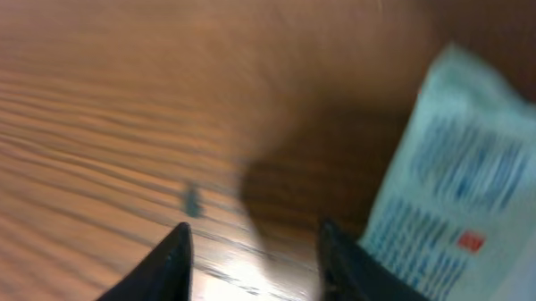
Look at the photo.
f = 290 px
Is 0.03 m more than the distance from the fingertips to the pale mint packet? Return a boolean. False
